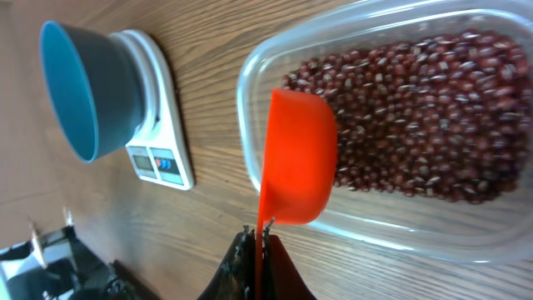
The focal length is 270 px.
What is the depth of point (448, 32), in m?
0.131
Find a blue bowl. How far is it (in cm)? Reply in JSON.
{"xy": [92, 79], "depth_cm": 27.0}
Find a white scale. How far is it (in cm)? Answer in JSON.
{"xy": [156, 147], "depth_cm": 38.0}
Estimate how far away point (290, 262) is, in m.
0.072
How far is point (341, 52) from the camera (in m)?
0.168
